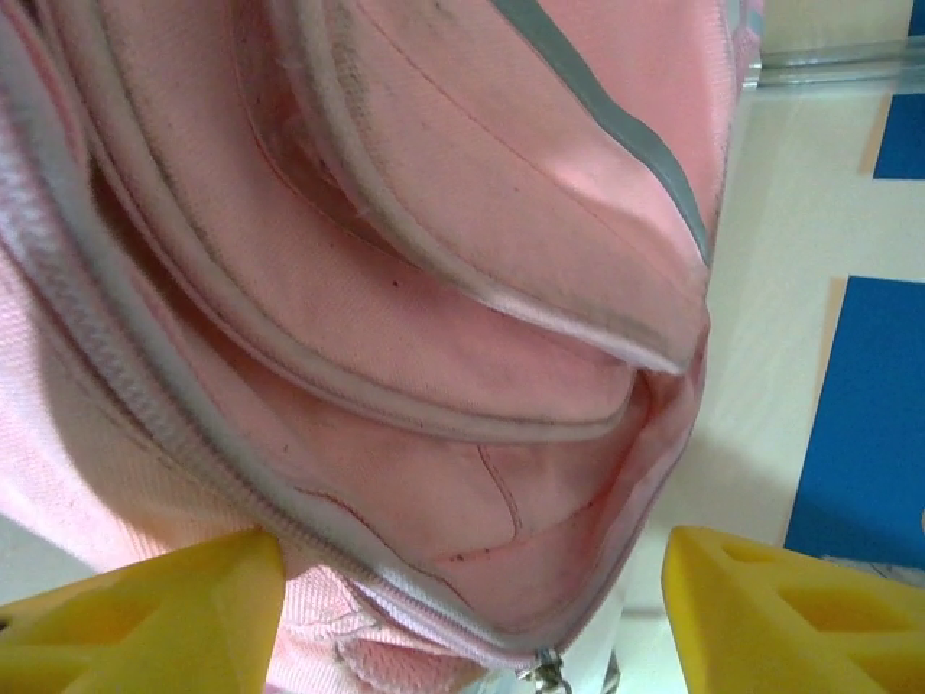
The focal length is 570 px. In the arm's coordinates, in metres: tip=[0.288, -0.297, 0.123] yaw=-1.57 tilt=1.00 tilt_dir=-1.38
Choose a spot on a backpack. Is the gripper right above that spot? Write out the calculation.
Backpack: pixel (354, 266)
Spot straight below the gripper: (387, 518)
Offset right in the picture: about 0.024 m, ignoring height (the point only appears left of the landing spot because of the viewpoint)
Offset up in the picture: about 0.041 m
Picture right, in the arm's axes = (cos(yaw), sin(yaw)) = (cos(-1.57), sin(-1.57)) = (0.001, -1.000)
Picture up, in the arm's axes = (-sin(yaw), cos(yaw)) = (1.000, 0.001)
Move = offset right * picture right + offset up * picture up = 0.024 * (0.001, -1.000) + 0.041 * (1.000, 0.001) = (0.041, -0.024) m
Target = tip + move = (0.288, -0.297) + (0.041, -0.024) = (0.329, -0.321) m
Distance to move = sqrt(0.041^2 + (-0.024)^2) = 0.048 m
Lined up (within 0.02 m)? 0.048 >= 0.02, so no
